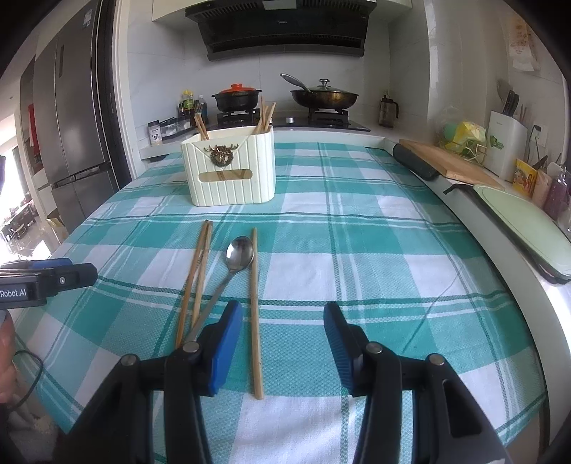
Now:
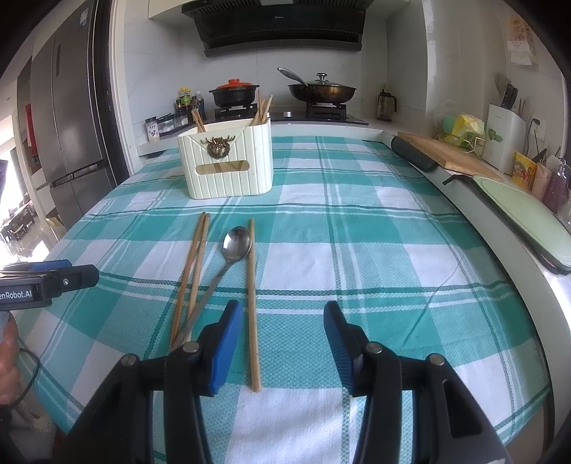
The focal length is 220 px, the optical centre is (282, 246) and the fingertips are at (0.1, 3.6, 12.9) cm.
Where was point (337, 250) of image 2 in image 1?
[339, 261]
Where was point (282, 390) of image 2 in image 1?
[283, 398]
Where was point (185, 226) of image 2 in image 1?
[188, 234]
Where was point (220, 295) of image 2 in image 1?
[223, 304]
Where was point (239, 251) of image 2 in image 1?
[242, 260]
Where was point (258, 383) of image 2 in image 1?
[260, 391]
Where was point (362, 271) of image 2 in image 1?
[362, 282]
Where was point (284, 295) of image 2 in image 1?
[286, 306]
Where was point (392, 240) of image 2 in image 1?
[392, 250]
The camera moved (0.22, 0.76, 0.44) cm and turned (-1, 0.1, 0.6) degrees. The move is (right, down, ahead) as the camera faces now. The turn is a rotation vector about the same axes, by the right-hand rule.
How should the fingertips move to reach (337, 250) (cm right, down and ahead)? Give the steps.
Match in image 1: (339, 261)
Lens distortion: small
Without the rotation = (339, 261) rotated by (1, -0.1, -0.6) degrees = (339, 257)
Shift in y = 257 - 250 = 7 px, too small to triangulate
Depth ≈ 26.2 cm
Right of the camera ≈ 6.8 cm
Down from the camera ≈ 0.4 cm
From the fingertips = (right, down, depth) - fingertips = (6.8, 0.4, 26.2) - (0.1, 3.6, 12.9) = (6.7, -3.2, 13.3) cm
Between the fingers? no
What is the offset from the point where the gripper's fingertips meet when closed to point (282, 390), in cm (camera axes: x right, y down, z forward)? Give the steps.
Match in image 1: (283, 398)
Lens distortion: too large to triangulate
Depth ≈ 13.9 cm
Right of the camera ≈ 0.0 cm
Down from the camera ≈ 10.7 cm
From the fingertips = (right, down, depth) - fingertips = (0.0, 10.7, 13.9) - (0.1, 3.6, 12.9) = (-0.1, 7.1, 1.0) cm
Between the fingers? no
